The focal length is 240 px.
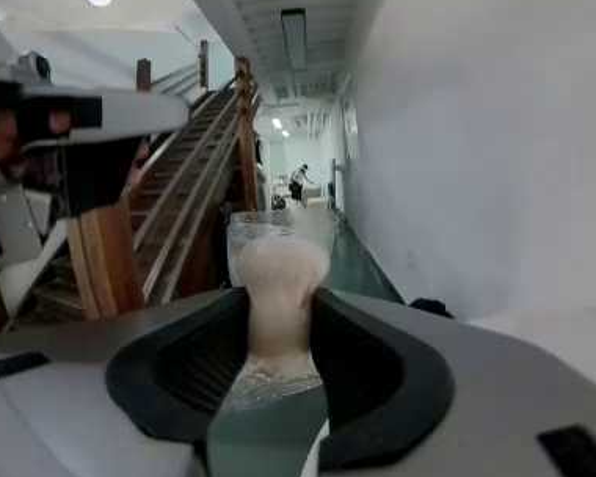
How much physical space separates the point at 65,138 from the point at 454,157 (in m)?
1.079

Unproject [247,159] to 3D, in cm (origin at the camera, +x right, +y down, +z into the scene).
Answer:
(-56.4, -86.0, 246.8)

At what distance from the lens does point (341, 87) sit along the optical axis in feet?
9.553

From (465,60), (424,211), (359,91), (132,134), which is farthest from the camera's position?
(359,91)

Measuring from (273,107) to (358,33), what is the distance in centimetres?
243.1

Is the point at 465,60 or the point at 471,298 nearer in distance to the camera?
the point at 465,60

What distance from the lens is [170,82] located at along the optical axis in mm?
2891

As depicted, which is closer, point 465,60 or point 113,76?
point 465,60

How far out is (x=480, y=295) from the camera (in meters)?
0.767

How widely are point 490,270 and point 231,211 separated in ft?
6.005

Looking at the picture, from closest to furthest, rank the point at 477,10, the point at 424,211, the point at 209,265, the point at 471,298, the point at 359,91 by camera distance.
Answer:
the point at 477,10 < the point at 471,298 < the point at 424,211 < the point at 209,265 < the point at 359,91

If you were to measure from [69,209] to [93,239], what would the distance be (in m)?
0.627

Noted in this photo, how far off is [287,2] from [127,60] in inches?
83.00

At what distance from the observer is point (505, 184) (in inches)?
22.44

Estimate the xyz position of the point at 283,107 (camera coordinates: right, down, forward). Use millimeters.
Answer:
(-251, -2307, 3769)

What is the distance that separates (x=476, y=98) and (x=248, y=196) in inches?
91.25

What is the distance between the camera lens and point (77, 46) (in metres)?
1.235

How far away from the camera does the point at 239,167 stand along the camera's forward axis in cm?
255.1

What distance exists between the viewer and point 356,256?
2.638 meters

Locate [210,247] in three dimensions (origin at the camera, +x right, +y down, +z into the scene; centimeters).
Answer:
(-67.1, 8.3, 180.3)

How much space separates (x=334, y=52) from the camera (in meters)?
2.401

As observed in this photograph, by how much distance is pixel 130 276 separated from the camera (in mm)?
734

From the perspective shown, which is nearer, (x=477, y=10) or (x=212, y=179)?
(x=477, y=10)
